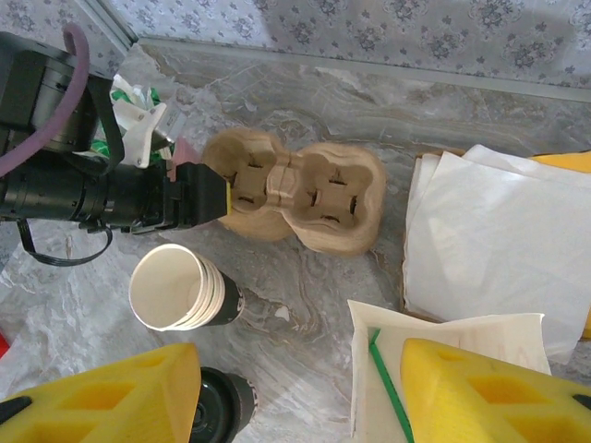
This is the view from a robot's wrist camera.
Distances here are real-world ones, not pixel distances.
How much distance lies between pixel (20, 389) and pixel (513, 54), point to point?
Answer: 89.4 cm.
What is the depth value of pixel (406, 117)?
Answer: 55.2 cm.
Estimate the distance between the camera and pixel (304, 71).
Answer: 63.0 cm.
